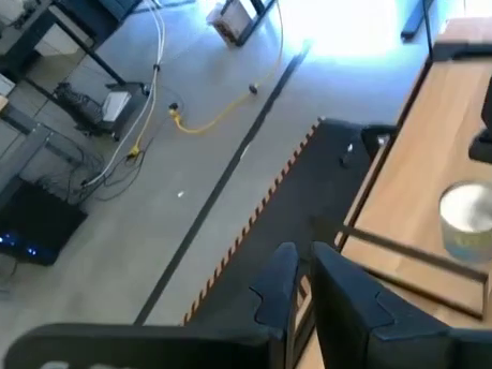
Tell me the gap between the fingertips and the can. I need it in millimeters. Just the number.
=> 368
